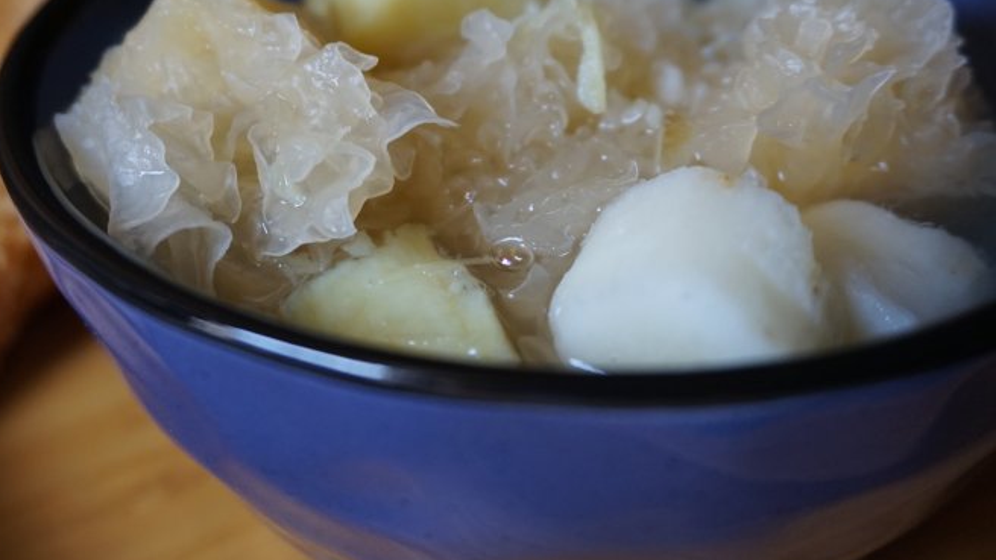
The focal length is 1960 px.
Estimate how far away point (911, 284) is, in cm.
21.9
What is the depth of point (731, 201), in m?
0.214
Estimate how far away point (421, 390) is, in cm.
19.0
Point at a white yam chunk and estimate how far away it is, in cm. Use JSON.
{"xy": [690, 280], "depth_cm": 20.6}
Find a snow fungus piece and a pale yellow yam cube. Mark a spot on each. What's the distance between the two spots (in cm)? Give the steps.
Snow fungus piece: at (233, 129), depth ≈ 24.0 cm
Pale yellow yam cube: at (403, 304), depth ≈ 22.1 cm
Difference across the image ≈ 2.9 cm
Depth difference = 24.0 - 22.1 = 1.9 cm
Distance = sqrt(difference across the image^2 + depth difference^2) = sqrt(2.9^2 + 1.9^2) = 3.5 cm
